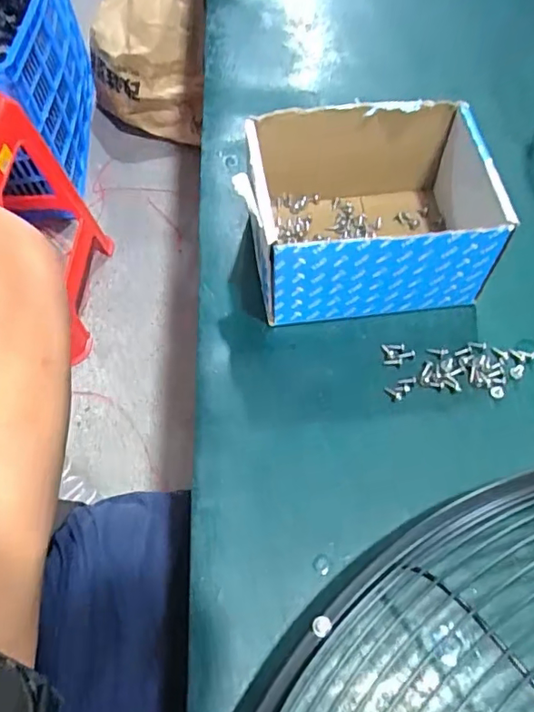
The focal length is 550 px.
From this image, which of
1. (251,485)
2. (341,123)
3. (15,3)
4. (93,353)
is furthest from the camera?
(15,3)

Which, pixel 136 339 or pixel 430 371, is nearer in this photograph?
pixel 430 371

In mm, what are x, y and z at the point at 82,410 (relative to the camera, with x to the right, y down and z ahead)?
(-376, 110, 1118)

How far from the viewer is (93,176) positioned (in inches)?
57.06

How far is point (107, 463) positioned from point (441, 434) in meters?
0.875

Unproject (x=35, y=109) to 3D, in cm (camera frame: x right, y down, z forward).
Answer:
(-49.3, -52.6, 117.0)

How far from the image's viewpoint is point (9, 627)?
0.215 meters

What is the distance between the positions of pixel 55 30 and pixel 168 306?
62.5 cm

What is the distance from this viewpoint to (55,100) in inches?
48.93

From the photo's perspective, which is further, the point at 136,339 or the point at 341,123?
the point at 136,339

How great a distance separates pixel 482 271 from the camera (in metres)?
0.307

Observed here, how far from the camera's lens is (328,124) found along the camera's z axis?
1.077ft

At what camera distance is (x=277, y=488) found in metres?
0.287

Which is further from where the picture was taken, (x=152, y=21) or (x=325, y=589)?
(x=152, y=21)

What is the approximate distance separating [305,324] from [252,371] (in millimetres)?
46

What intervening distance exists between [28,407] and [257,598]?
0.141 metres

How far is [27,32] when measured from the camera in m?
1.156

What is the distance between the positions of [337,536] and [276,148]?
9.04 inches

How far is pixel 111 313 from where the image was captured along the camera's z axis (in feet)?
4.049

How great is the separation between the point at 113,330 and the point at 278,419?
98.9cm

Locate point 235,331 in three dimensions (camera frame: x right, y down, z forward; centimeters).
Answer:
(-1.9, -1.5, 33.1)

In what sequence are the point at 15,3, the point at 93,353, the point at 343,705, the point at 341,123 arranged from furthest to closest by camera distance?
the point at 15,3 → the point at 93,353 → the point at 341,123 → the point at 343,705

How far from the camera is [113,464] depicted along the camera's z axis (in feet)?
3.462
